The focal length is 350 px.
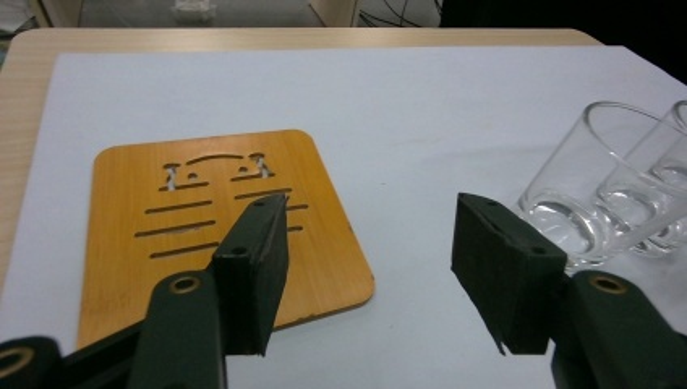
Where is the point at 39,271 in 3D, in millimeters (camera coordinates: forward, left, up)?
(169, 147, -37)

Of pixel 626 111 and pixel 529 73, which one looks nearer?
pixel 626 111

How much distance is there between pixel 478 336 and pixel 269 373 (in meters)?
0.11

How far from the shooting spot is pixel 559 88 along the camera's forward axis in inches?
15.73

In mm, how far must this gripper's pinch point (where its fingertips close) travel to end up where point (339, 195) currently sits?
122

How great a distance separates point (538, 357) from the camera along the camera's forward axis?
185 millimetres

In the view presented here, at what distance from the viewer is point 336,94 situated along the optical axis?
0.31 metres

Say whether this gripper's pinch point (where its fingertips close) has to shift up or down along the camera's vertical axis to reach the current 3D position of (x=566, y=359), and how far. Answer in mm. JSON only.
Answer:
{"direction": "down", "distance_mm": 23}

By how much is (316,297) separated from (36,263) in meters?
0.14

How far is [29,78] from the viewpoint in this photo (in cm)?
28.7

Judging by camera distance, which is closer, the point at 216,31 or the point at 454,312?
the point at 454,312

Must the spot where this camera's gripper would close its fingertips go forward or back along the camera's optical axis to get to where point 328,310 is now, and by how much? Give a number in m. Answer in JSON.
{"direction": "forward", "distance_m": 0.065}

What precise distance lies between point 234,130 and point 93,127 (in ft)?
0.30

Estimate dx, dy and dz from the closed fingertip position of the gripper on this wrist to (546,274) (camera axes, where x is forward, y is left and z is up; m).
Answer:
(-0.045, -0.031, -0.008)

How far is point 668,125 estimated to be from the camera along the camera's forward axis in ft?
0.67

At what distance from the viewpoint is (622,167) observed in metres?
0.17

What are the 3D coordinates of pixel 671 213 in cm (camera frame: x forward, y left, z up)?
(17.3, -16.4, -0.9)

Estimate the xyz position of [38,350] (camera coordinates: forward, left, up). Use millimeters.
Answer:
(54, 47, -24)

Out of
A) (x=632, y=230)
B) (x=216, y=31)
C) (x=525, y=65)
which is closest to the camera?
(x=632, y=230)

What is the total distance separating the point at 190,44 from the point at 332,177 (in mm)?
240

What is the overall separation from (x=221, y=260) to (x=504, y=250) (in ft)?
0.19

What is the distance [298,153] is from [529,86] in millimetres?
290

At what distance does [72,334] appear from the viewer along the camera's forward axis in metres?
0.15

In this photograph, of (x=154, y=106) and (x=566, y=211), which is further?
(x=154, y=106)

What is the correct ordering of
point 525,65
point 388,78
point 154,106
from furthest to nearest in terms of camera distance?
1. point 525,65
2. point 388,78
3. point 154,106

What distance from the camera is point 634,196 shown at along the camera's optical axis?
171 mm

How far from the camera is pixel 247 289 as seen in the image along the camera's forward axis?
70 millimetres
